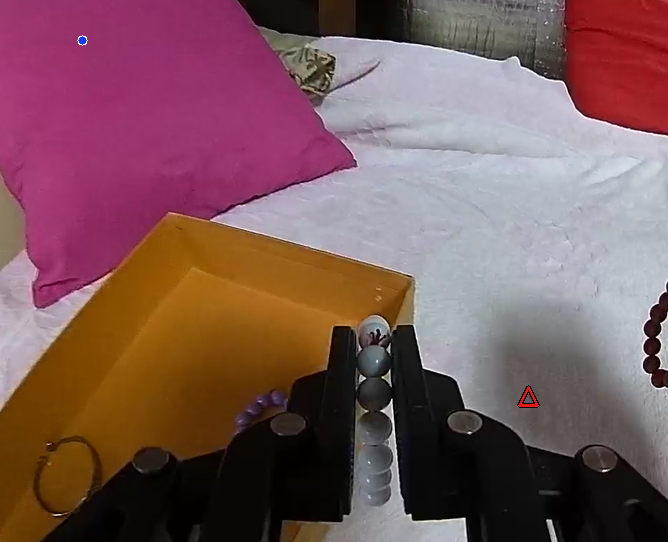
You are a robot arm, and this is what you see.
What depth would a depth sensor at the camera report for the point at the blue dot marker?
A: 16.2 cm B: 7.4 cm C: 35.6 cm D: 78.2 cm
C
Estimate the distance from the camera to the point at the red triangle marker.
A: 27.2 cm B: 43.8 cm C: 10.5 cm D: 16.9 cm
A
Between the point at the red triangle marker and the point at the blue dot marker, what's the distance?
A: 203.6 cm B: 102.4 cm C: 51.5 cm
C
